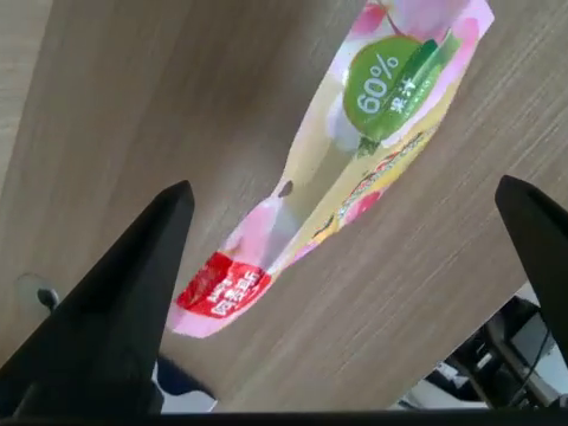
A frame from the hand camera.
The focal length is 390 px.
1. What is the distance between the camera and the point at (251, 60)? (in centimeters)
31.4 cm
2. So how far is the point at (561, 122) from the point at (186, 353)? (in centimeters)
40.6 cm
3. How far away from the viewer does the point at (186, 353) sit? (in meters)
0.426 m
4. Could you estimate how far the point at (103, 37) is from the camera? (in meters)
0.350 m
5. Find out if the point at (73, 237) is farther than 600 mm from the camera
No
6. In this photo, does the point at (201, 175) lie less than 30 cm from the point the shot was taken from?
No
